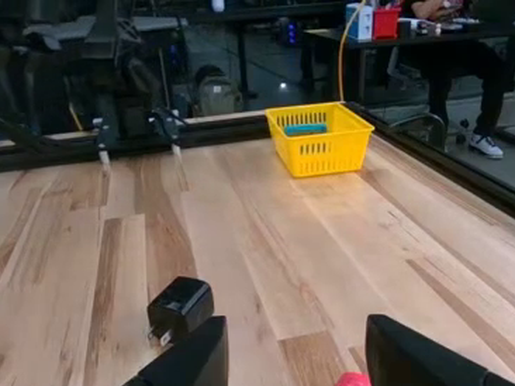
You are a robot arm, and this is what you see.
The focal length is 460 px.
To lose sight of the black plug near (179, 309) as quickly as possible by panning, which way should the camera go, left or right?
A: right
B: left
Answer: A
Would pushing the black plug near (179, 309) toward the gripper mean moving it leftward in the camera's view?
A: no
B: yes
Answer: A
